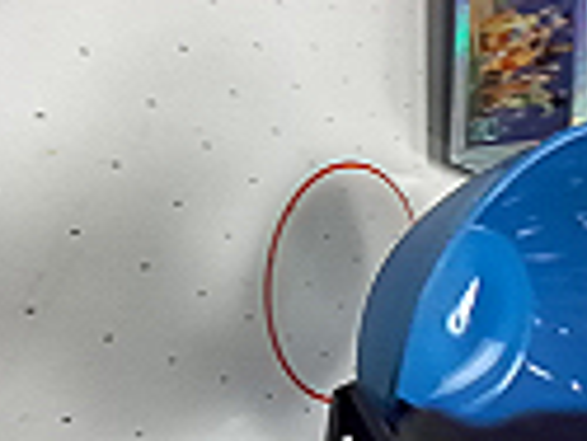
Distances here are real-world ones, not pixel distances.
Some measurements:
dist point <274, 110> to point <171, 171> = 6.0 cm
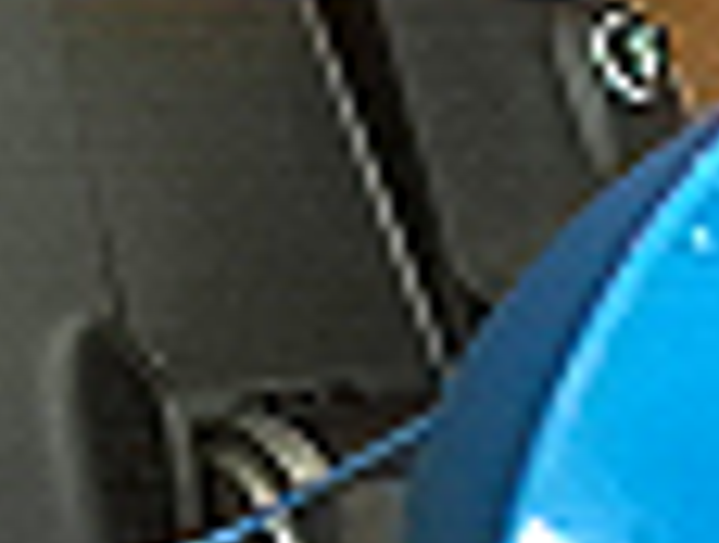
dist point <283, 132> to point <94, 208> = 15.7 cm
